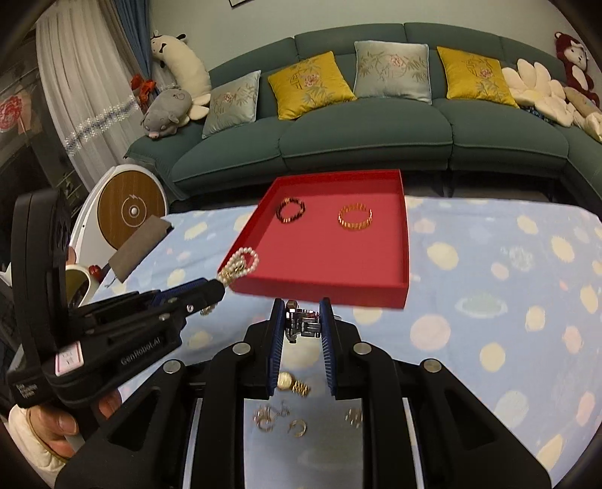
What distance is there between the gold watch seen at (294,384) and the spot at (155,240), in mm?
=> around 496 mm
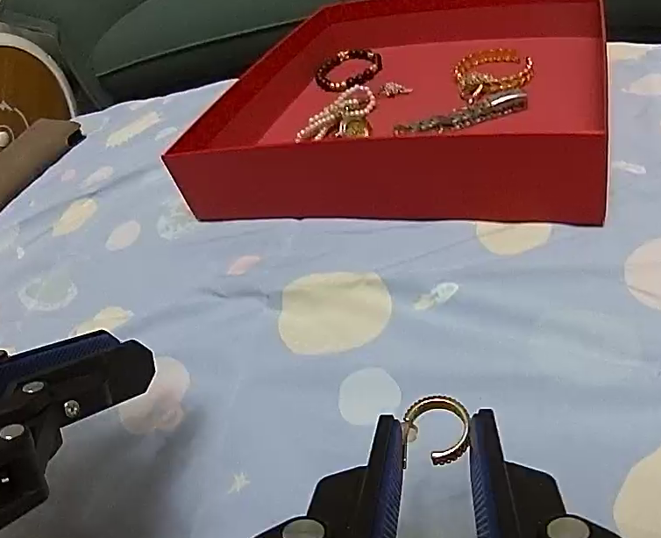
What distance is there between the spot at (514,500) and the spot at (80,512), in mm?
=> around 199 mm
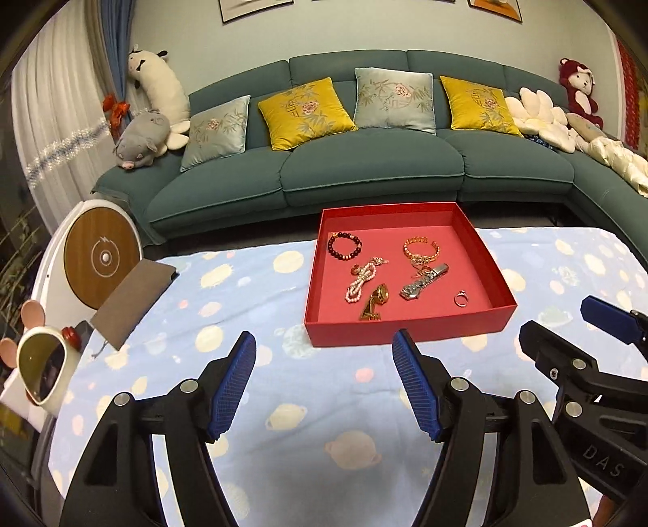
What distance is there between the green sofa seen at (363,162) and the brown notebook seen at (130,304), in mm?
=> around 828 mm
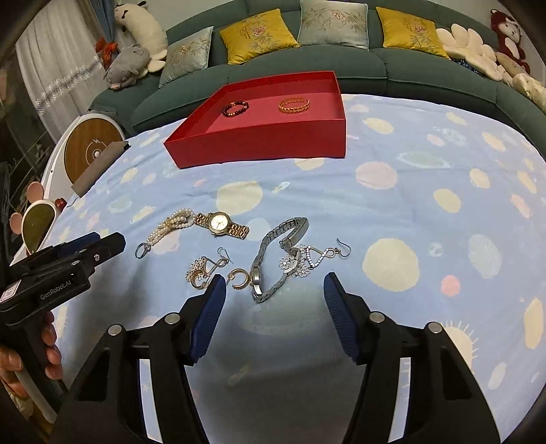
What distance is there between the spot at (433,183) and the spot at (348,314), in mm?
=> around 189 mm
